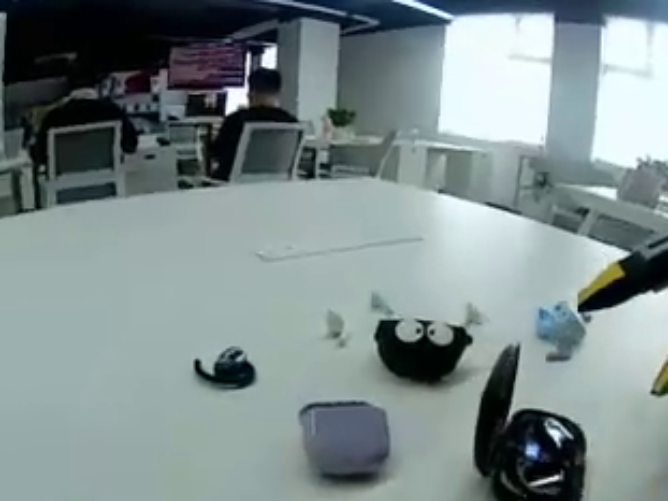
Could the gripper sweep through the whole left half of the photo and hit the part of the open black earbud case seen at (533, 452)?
no
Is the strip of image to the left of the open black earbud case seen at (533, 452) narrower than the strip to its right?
no
